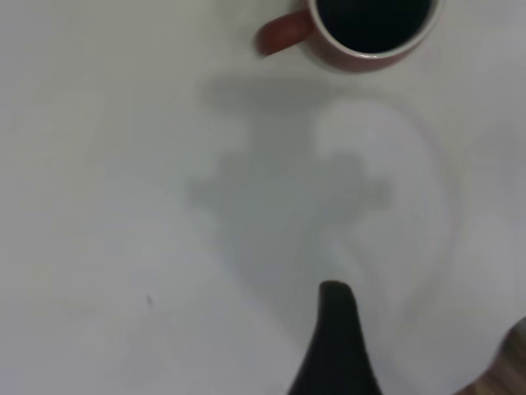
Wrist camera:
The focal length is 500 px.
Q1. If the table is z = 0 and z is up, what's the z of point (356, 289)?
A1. 0 mm.

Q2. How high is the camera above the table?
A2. 417 mm.

